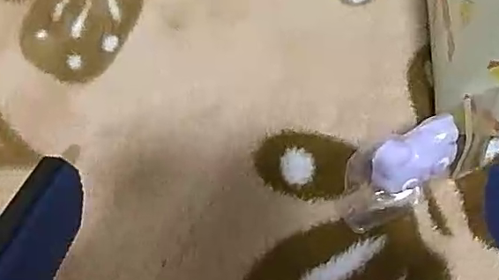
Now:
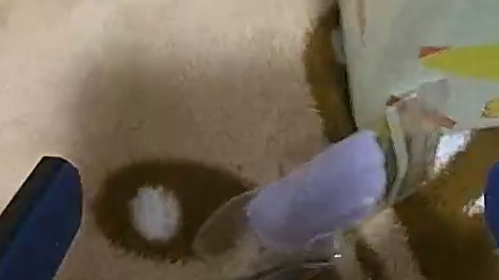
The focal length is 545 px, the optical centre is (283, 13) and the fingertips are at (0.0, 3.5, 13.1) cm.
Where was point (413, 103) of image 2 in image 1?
[479, 102]
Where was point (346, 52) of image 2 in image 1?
[435, 74]
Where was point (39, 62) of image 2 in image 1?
[210, 60]
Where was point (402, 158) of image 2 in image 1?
[469, 138]
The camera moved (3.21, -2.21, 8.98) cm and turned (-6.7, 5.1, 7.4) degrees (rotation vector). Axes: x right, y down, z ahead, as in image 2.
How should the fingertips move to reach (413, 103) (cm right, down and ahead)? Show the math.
Match in image 1: (479, 102)
Lens distortion: significant, but it mostly cancels in the depth
With the camera's turn undone = (479, 102) rotated by (6.7, -5.1, -7.4) degrees = (430, 14)
Parallax in y = 14 - 103 = -89 px
Pixels from centre = 14 - 13 = 1 px
Depth = (focal length * move down - pixels from centre * move ahead) / parallax = (545 * (-2.21) - 1 * 8.98) / (-89) = (-1204.45 - 8.98) / (-89) = -1213.43 / (-89) = 13.6 cm
Right of the camera = (x - centre x) * depth / focal length = (413 - 283) * 13.6 / 545 = 3.2 cm
Down from the camera = (y - centre y) * depth / focal length = (103 - 13) * 13.6 / 545 = 2.2 cm
Offset = (right, down, depth) - fingertips = (3.2, 2.2, 13.6) - (0.0, 3.5, 13.1) = (3.2, -1.3, 0.5) cm
Would the fingertips close on that exact spot? maybe
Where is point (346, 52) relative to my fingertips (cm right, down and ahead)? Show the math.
Match in image 1: (435, 74)
Lens distortion: small
With the camera's turn undone = (435, 74) rotated by (6.7, -5.1, -7.4) degrees = (386, -7)
Parallax in y = -7 - 52 = -59 px
Pixels from centre = -7 - 13 = -20 px
Depth = (focal length * move down - pixels from centre * move ahead) / parallax = (545 * (-2.21) - (-20) * 8.98) / (-59) = (-1204.45 - (-179.6)) / (-59) = -1024.85 / (-59) = 17.4 cm
Right of the camera = (x - centre x) * depth / focal length = (346 - 283) * 17.4 / 545 = 2.0 cm
Down from the camera = (y - centre y) * depth / focal length = (52 - 13) * 17.4 / 545 = 1.2 cm
Offset = (right, down, depth) - fingertips = (2.0, 1.2, 17.4) - (0.0, 3.5, 13.1) = (2.0, -2.3, 4.3) cm
Would the fingertips close on that exact spot? no
